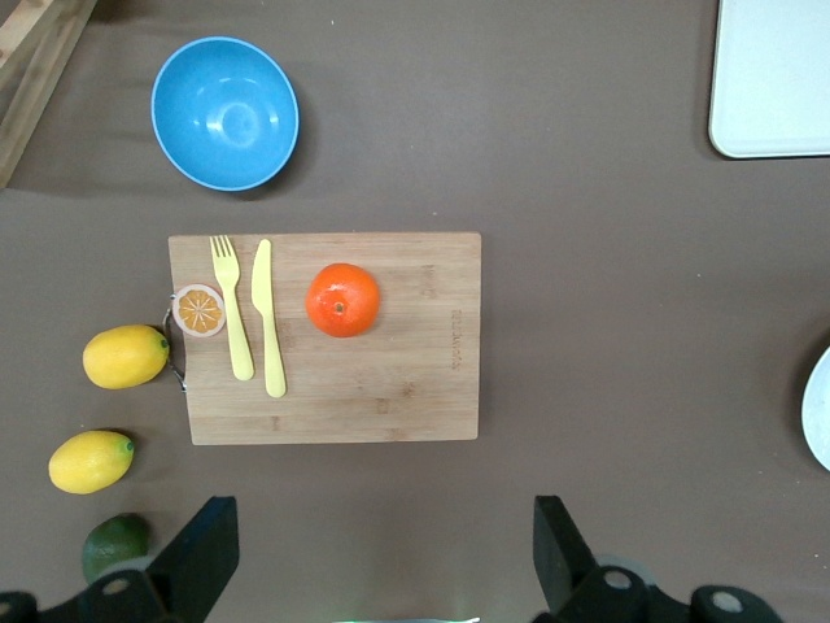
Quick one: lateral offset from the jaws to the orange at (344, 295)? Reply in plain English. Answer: The TCP must translate sideways to align with the orange at (344, 295), by 63 millimeters left.
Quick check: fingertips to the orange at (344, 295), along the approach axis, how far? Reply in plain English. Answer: Counting only the direction the gripper points, the orange at (344, 295) is ahead of the jaw tips by 332 millimeters.
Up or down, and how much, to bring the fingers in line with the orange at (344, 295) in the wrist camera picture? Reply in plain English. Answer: To bring the jaws onto the orange at (344, 295) vertically in the wrist view, the gripper should travel 55 millimeters up.
